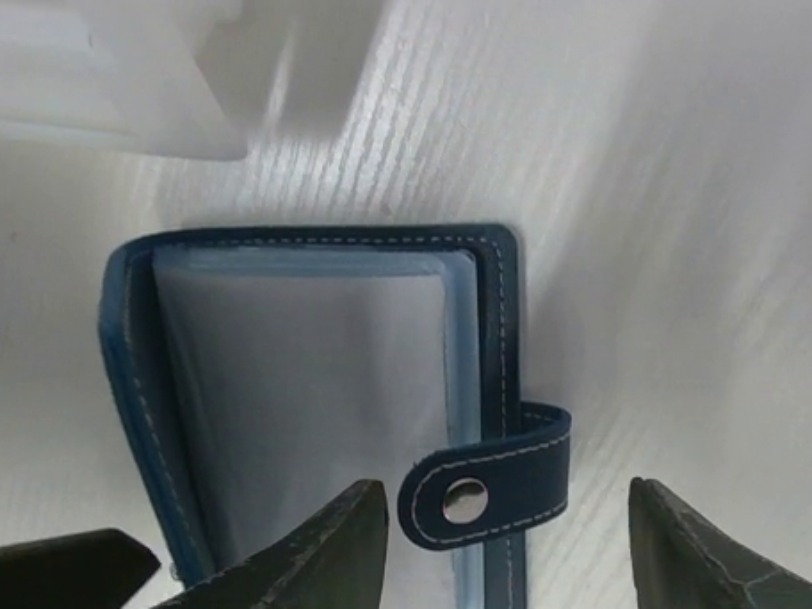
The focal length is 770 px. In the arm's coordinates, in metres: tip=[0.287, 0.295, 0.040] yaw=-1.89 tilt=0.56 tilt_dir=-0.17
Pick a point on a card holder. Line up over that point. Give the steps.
Card holder: pixel (314, 351)
Where the gripper would land: (504, 495)
Offset right in the picture ≈ -0.039 m
Offset up in the picture ≈ 0.026 m
Picture right, in the arm's axes = (cos(yaw), sin(yaw)) = (cos(-1.89), sin(-1.89)) = (-0.314, -0.949)
Picture up, in the arm's axes = (-sin(yaw), cos(yaw)) = (0.949, -0.314)
Move = offset right × picture right + offset up × picture up = -0.039 × (-0.314, -0.949) + 0.026 × (0.949, -0.314) = (0.037, 0.029) m
Target = tip + move = (0.287, 0.295) + (0.037, 0.029) = (0.324, 0.324) m
Distance to move = √(0.037² + 0.029²) = 0.047 m
Lined up before moving (within 0.02 m)? 0.047 ≥ 0.02, so no
